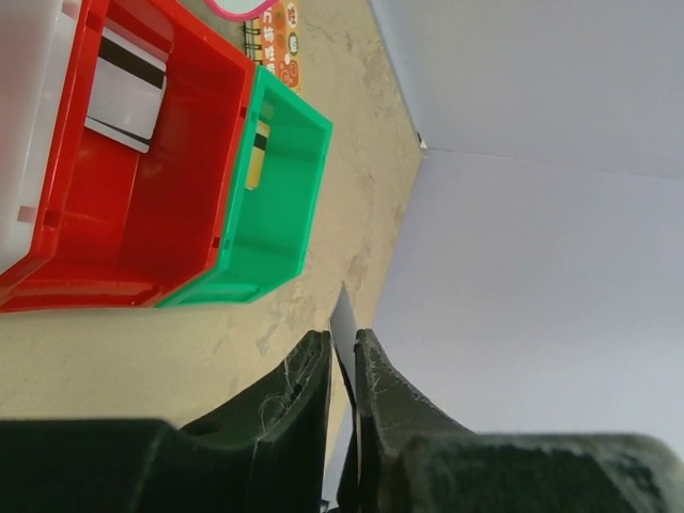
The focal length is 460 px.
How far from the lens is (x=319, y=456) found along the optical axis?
0.123 m

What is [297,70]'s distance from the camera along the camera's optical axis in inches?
18.52

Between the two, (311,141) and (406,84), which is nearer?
(311,141)

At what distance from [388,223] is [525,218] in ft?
0.863

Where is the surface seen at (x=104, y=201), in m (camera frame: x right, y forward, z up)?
(-0.159, 0.315, 0.037)

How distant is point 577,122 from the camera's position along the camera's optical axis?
0.734m

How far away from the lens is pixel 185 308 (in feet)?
1.349

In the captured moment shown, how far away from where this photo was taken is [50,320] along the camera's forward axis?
0.991 feet

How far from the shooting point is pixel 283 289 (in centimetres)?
55.6

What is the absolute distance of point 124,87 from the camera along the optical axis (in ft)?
0.977

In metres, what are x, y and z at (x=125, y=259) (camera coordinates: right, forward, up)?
(-0.151, 0.329, -0.002)

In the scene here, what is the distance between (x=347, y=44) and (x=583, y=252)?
0.544 metres

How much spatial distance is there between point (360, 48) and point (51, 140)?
1.594 feet

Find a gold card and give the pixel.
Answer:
(260, 144)

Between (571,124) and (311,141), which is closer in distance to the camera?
(311,141)

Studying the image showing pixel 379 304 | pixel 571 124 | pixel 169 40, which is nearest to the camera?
pixel 169 40

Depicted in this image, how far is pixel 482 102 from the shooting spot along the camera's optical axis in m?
0.767

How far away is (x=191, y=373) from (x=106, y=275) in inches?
6.97
